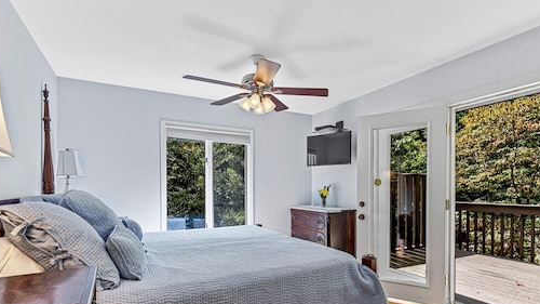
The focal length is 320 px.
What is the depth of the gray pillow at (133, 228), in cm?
253.6
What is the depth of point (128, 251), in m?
1.620
